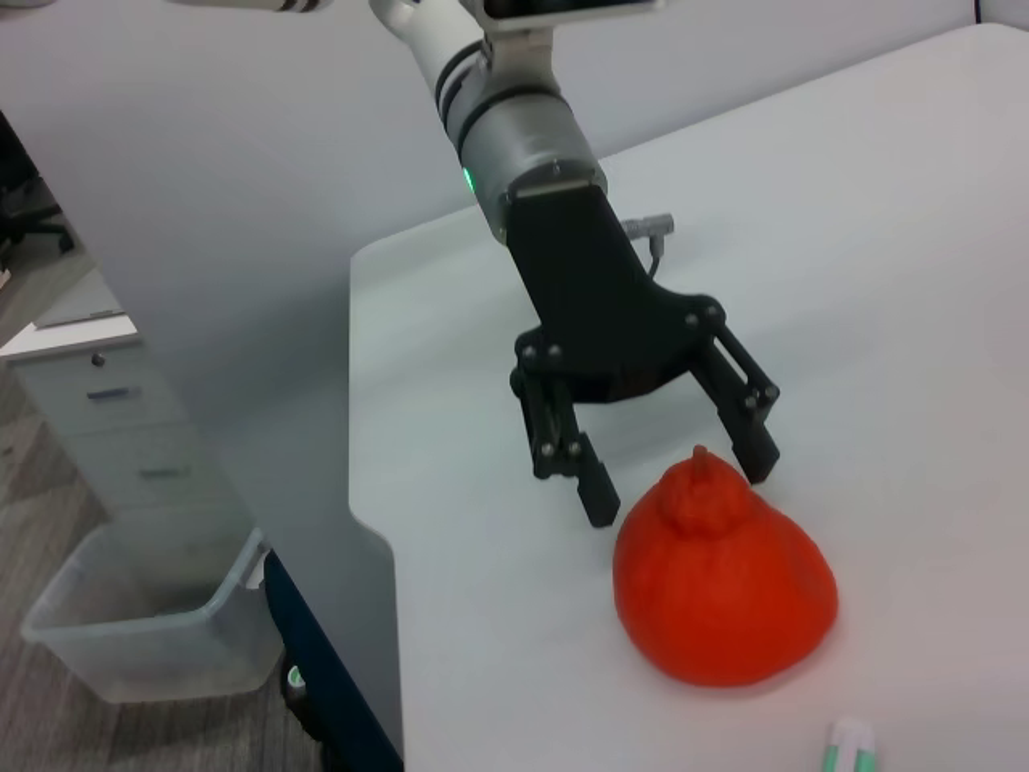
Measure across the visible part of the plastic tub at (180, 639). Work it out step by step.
True size ~ 30.7 cm
Edges: (151, 528), (151, 700)
Size in the image = 700 - 528 = 172 px
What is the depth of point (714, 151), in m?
0.801
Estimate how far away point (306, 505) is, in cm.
101.8
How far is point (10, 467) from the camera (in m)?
2.515
